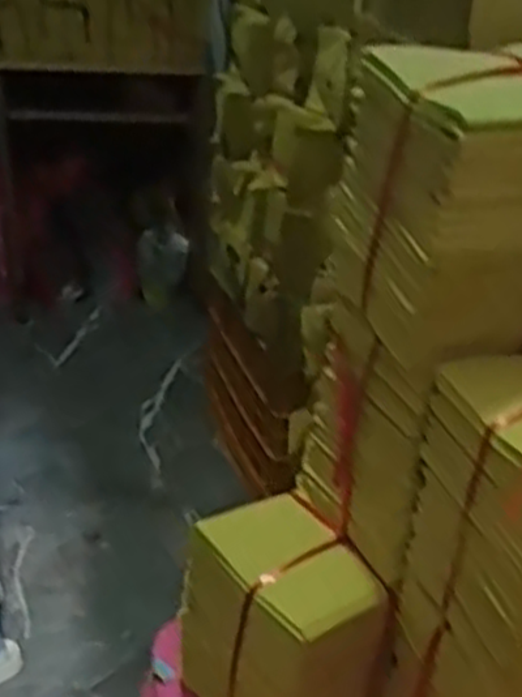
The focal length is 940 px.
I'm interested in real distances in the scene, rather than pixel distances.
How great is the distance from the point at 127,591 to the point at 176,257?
3.987ft

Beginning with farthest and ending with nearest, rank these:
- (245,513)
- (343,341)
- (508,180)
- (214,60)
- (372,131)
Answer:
(214,60)
(245,513)
(343,341)
(372,131)
(508,180)

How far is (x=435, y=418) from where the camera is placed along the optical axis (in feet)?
1.769

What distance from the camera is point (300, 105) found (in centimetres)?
188.6

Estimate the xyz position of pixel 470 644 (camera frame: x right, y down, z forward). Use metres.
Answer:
(0.122, 0.172, 0.528)

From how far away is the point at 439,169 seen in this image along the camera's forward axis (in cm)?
47.7

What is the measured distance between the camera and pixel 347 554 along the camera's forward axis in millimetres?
607

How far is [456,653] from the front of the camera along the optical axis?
53.8 cm

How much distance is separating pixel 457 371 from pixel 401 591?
0.172m

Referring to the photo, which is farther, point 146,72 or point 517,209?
point 146,72

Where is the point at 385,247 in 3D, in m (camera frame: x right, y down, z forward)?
(0.070, -0.056, 0.531)

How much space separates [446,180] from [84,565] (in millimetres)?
1632

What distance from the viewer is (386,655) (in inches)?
24.34

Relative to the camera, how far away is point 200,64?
2.842 metres

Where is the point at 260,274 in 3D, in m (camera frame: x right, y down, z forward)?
(0.000, -0.154, 2.041)

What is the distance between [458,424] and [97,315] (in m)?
2.330

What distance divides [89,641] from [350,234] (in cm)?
134.9

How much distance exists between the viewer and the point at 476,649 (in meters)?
0.526

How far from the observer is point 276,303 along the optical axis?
6.369 ft

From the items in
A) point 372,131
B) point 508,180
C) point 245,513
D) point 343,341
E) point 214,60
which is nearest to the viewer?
point 508,180

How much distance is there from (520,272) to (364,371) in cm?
11.9

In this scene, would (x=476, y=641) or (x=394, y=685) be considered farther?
(x=394, y=685)

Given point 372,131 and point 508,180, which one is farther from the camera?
point 372,131
